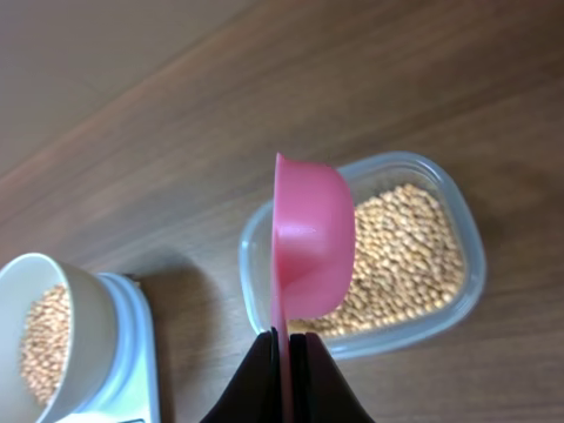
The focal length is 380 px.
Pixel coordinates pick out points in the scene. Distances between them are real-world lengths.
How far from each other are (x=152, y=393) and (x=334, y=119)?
320mm

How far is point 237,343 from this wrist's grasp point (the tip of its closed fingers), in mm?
281

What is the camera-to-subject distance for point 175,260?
423 millimetres

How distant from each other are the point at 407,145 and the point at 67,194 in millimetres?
484

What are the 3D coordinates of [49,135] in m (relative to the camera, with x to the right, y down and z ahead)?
(-0.366, -0.120, 0.605)

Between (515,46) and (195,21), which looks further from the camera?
(195,21)

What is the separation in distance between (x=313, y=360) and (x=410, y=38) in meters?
0.349

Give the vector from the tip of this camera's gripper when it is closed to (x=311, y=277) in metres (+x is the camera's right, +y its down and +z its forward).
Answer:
(0.006, -0.017, 0.009)

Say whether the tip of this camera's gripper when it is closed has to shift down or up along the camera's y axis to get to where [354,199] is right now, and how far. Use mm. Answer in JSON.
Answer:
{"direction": "up", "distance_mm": 44}

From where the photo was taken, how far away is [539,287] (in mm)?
252

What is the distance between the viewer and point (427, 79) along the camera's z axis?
0.329m

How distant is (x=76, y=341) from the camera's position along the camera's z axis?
323 millimetres

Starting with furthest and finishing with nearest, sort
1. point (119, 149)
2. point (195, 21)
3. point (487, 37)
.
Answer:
point (119, 149) > point (195, 21) > point (487, 37)

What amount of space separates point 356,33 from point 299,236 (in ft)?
1.115

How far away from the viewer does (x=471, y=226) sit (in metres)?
0.218

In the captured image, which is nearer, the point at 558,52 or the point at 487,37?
the point at 558,52

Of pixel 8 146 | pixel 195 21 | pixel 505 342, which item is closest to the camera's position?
pixel 505 342

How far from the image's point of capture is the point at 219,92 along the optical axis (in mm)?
454

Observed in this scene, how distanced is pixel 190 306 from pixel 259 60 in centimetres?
28.2

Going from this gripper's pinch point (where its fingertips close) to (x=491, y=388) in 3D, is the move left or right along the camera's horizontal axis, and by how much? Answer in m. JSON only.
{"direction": "right", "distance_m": 0.140}

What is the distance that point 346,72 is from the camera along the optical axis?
37.2 centimetres

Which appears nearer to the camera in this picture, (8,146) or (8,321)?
(8,321)

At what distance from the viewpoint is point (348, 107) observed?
362 mm

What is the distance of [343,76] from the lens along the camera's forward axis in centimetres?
37.3

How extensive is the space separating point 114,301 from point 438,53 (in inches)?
15.41

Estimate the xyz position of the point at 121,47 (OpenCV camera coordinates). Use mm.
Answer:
(-203, -208, 483)

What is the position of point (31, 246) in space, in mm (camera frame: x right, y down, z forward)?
(-377, 52, 575)
